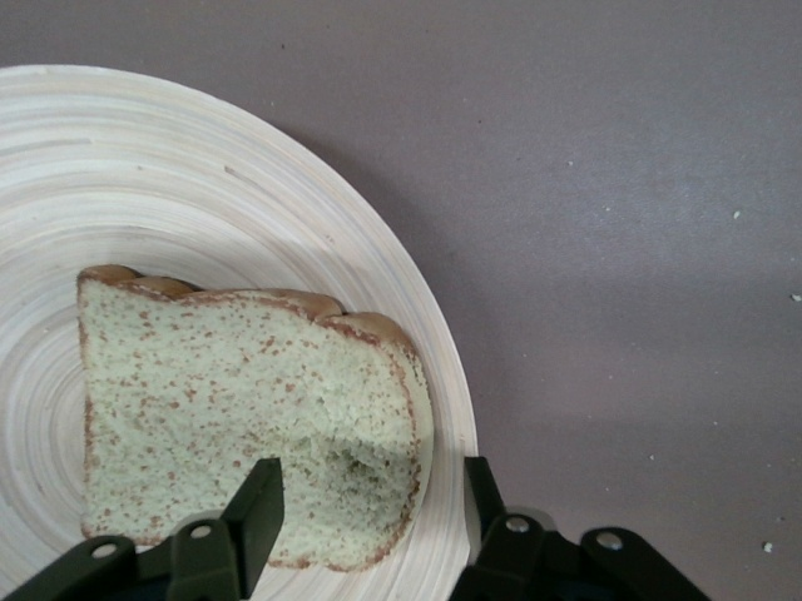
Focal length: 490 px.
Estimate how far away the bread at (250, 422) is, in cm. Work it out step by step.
True span ≈ 13.8 cm
Endpoints: (87, 399), (432, 449)
Span in pixels = √((432 − 87)² + (449 − 399)²) = 349 px
Depth = focal length × true span / span in pixels = 490 × 13.8 / 349 = 19.4 cm
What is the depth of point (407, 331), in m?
0.18
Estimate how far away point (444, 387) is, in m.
0.18
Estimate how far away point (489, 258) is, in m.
0.21
